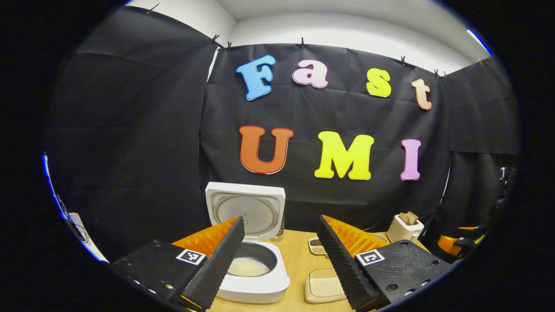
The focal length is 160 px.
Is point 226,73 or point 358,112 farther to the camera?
point 226,73

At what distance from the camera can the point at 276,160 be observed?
0.89 metres

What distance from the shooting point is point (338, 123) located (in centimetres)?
83.4

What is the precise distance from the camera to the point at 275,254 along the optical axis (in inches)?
15.61

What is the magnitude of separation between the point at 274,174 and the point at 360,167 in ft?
1.63

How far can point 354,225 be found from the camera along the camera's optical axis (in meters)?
0.81

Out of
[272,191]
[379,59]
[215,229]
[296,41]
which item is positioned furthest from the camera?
[296,41]

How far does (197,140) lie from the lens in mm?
873

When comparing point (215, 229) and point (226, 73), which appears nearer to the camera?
point (215, 229)

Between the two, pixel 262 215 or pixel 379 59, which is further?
pixel 379 59

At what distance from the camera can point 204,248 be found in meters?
0.08

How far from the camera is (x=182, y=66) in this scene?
651 mm

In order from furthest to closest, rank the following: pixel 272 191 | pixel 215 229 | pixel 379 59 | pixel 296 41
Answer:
pixel 296 41 → pixel 379 59 → pixel 272 191 → pixel 215 229

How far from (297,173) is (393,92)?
33.24 inches

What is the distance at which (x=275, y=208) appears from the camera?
446 mm

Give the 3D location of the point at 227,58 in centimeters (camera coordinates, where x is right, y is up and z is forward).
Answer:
(-37.5, 79.0, 89.8)

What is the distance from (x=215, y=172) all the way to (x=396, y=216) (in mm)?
1074

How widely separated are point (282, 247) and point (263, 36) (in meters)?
1.53

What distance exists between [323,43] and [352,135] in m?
0.75

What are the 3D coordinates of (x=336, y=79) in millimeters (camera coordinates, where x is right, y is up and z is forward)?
(352, 519, 809)

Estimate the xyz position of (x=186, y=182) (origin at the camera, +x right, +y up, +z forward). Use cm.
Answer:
(-53.2, -18.1, 81.0)

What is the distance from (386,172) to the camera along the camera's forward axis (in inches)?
30.30

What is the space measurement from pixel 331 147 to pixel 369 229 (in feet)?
2.17
